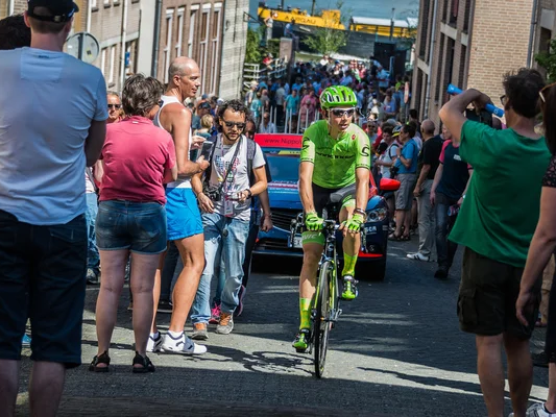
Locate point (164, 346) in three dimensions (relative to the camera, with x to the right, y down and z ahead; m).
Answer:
(-0.81, 0.98, 13.88)

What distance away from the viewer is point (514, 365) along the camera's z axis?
1023 centimetres

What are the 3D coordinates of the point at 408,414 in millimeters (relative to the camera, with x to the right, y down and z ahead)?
(765, 1208, 11447)

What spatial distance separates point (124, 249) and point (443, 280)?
40.7 feet

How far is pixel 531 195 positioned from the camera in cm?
986

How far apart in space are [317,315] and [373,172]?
16.4 m

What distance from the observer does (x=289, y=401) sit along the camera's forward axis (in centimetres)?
1169

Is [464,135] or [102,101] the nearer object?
[102,101]

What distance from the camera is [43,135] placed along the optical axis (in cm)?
813

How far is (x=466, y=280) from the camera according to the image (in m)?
10.1

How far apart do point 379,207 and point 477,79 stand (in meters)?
30.4

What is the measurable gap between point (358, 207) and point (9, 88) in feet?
17.6

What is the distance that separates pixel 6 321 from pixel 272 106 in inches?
2766

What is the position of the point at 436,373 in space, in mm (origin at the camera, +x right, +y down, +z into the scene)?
(1126, 1174, 13858)

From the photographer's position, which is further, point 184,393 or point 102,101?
point 184,393

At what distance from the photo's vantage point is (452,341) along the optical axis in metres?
16.4

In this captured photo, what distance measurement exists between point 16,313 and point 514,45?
150 feet

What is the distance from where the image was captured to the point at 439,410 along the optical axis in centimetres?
1176

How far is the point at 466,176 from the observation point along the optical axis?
77.2ft

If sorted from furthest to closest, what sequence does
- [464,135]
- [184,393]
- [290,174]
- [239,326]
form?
[290,174] > [239,326] > [184,393] > [464,135]

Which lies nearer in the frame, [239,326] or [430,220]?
[239,326]

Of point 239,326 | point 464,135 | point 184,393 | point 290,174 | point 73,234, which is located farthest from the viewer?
point 290,174

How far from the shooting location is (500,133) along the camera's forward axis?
9747 millimetres
